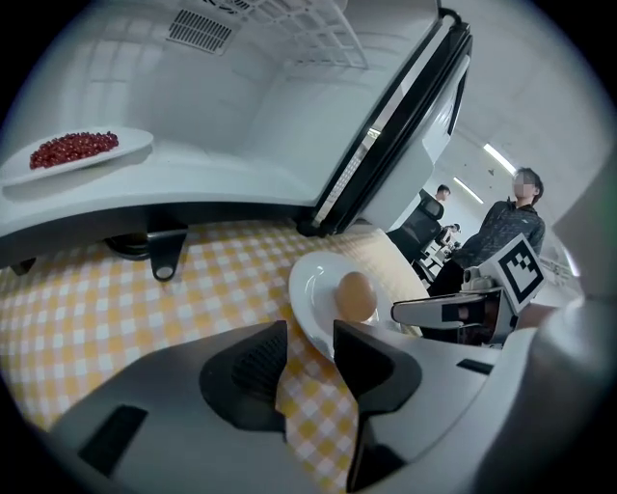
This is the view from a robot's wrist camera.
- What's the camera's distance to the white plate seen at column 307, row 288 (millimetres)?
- Looks like 143 millimetres.
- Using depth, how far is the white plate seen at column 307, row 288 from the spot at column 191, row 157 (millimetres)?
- Estimated: 191 millimetres.
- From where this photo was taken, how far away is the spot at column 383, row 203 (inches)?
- I'd say 8.0 inches.
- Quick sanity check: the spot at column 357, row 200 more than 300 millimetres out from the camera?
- nope
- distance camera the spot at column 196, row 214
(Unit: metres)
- Close to 0.098 metres.
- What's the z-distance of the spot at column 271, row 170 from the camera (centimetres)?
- The depth is 21.1 centimetres.
